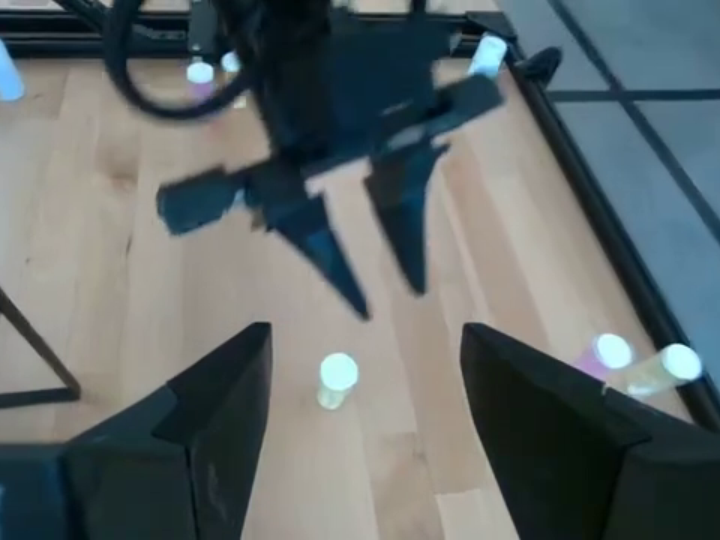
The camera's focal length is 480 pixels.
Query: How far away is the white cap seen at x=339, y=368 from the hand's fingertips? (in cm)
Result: 24.5
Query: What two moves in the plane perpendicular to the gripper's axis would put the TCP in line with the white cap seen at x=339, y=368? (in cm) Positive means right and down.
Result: (0.6, 13.7)
